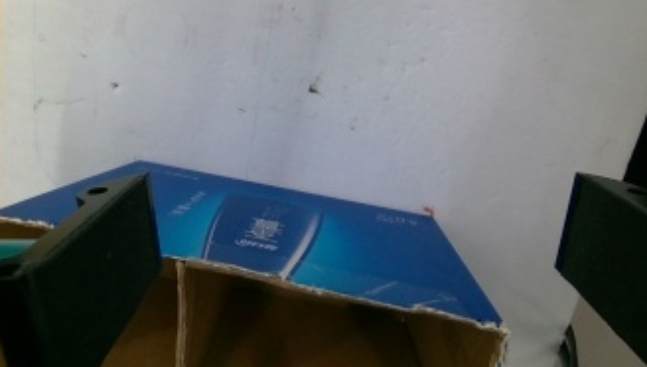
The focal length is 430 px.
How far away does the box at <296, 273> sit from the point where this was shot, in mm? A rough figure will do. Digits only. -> 200
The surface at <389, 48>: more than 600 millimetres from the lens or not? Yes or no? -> no
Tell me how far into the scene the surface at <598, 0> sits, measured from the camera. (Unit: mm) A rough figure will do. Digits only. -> 315
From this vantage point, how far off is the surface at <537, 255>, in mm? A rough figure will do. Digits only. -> 361
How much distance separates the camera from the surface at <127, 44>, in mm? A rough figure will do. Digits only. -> 327
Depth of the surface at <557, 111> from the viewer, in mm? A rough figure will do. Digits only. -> 334
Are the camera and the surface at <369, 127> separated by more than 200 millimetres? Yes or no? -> yes
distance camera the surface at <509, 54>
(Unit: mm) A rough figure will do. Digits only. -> 324
